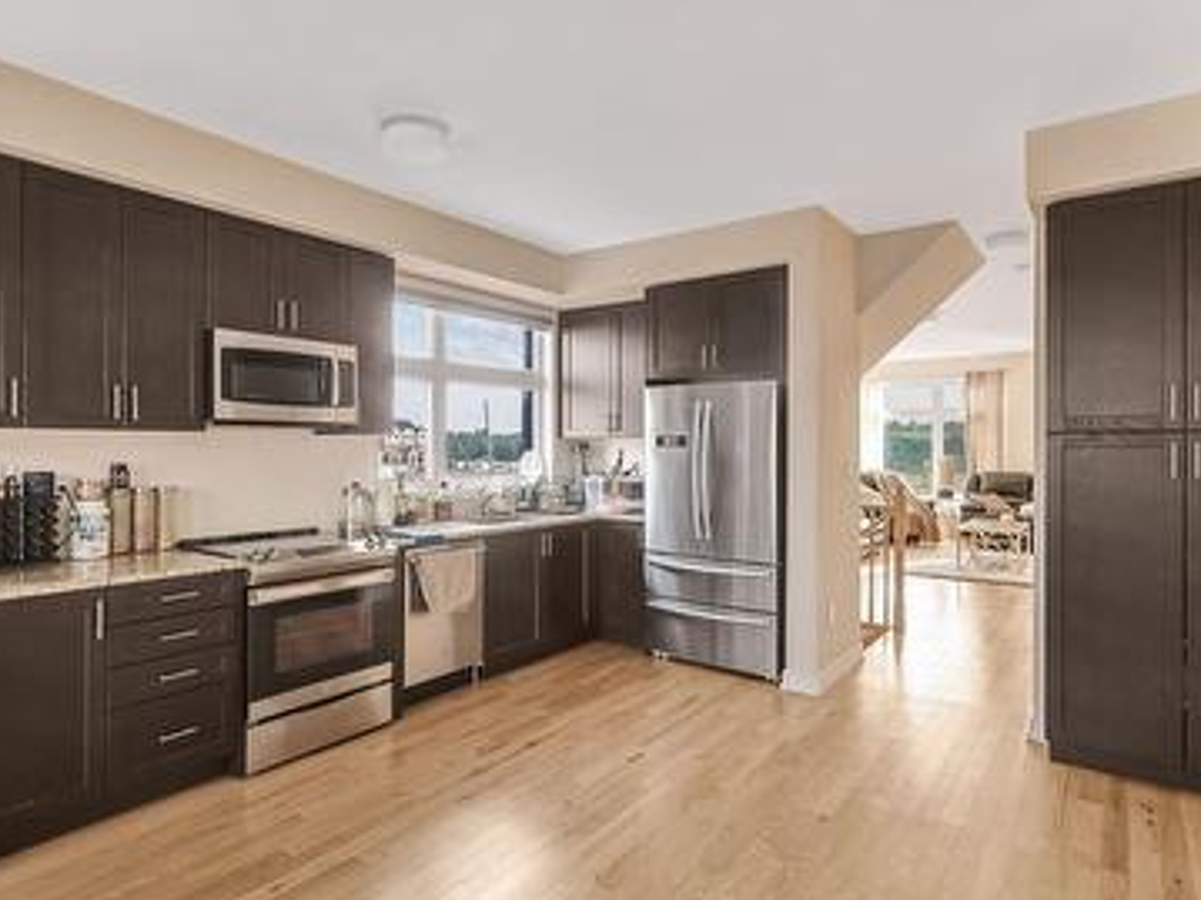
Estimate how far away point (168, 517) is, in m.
3.34
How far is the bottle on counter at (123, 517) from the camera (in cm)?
316.6
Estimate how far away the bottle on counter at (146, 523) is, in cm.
324.0
